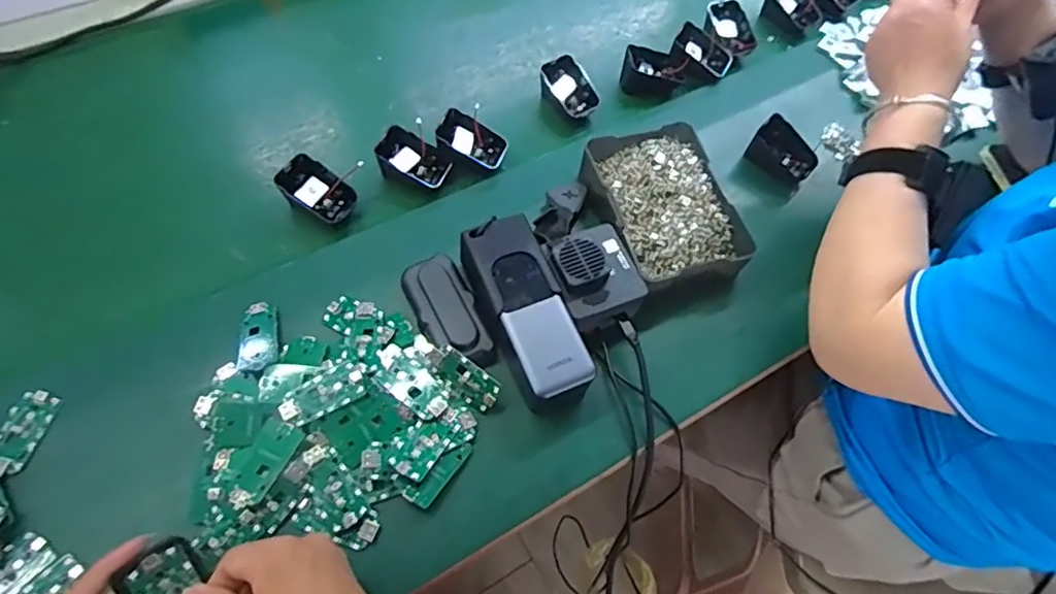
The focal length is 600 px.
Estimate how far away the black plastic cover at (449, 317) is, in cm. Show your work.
Edge pixels: (432, 256), (483, 367)
True span ~ 10.5 cm
Apparent span = sqrt((483 - 432)**2 + (367 - 256)**2) = 122 px
Distance = focal length * true span / apparent span = 600 * 10.5 / 122 = 51.6 cm
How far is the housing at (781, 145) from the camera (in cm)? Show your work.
Edge pixels: (756, 131), (812, 171)
True span ~ 7.1 cm
Apparent span = sqrt((812 - 756)**2 + (171 - 131)**2) = 69 px
Distance = focal length * true span / apparent span = 600 * 7.1 / 69 = 61.7 cm
